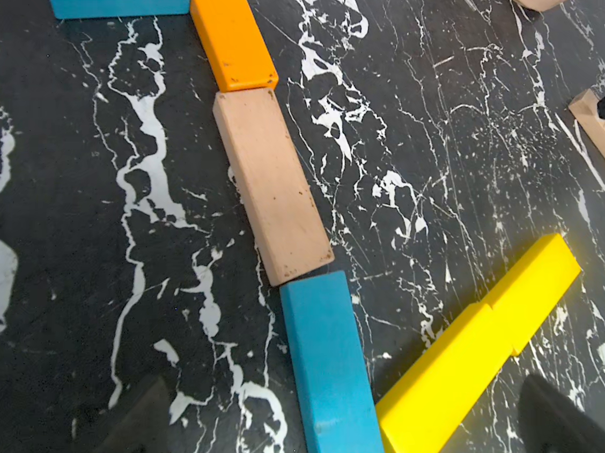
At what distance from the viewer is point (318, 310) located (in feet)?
0.543

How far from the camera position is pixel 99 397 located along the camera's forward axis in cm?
14.7

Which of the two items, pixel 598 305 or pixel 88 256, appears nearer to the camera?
pixel 88 256

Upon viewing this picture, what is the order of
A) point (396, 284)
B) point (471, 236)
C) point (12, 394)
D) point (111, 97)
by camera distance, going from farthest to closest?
point (471, 236) > point (396, 284) > point (111, 97) > point (12, 394)

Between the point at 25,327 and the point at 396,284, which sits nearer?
the point at 25,327

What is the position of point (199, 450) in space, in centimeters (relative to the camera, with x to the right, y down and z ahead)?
(-3.8, 8.0, 15.3)

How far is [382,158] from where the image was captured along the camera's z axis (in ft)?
0.708

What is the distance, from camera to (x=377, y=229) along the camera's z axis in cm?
20.3

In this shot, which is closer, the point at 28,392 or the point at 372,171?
the point at 28,392

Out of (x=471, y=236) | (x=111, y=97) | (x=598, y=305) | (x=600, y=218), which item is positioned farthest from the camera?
(x=600, y=218)

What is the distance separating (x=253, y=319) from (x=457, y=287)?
0.123 m

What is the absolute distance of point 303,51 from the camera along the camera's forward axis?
0.214 meters

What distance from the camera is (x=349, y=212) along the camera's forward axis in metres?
0.200

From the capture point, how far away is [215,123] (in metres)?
0.186

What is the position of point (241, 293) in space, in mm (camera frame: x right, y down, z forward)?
(-26, 28, 172)

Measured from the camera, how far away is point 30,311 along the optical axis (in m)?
0.146

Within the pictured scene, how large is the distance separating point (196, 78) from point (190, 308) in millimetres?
107

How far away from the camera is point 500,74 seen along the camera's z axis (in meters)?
0.279

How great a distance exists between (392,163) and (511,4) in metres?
0.241

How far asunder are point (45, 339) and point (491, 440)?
214 mm

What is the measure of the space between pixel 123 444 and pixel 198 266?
9.0 centimetres

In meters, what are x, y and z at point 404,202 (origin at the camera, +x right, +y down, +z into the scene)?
(0.063, -0.014, 0.214)

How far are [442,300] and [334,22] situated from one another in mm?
179
